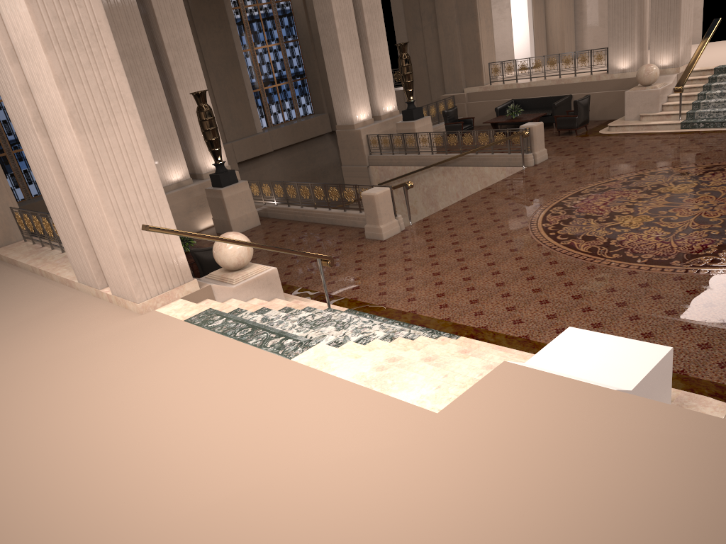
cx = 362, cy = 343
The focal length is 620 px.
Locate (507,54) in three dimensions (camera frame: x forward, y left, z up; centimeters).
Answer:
(2387, -554, 1107)

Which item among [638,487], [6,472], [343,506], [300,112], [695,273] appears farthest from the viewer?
[300,112]

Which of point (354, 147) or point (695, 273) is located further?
point (354, 147)

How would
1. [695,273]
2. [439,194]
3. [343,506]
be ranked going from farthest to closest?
[439,194] → [695,273] → [343,506]

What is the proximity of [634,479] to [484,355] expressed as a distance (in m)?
2.55

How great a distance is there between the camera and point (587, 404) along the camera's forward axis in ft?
12.6

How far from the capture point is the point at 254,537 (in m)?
3.34

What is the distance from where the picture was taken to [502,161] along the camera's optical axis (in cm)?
1388

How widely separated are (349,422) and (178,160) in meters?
11.0

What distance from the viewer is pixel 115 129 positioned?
6215 millimetres

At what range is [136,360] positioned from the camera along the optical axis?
18.8 feet

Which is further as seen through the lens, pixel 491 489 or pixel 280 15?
pixel 280 15

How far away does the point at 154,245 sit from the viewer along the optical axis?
6.75m

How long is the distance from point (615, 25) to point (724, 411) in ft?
45.7

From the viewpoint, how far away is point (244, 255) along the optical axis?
772 centimetres

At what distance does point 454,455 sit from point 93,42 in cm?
519

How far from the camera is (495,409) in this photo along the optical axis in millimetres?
3984

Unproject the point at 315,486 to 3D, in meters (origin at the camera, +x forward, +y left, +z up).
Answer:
(3.62, 0.27, -0.83)

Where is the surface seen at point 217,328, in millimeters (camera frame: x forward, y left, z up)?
(6051, 1411, 149)

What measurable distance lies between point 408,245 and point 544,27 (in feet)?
51.5

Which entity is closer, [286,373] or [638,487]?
[638,487]

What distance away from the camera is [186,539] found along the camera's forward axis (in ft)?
11.2

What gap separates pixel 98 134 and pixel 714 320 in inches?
253
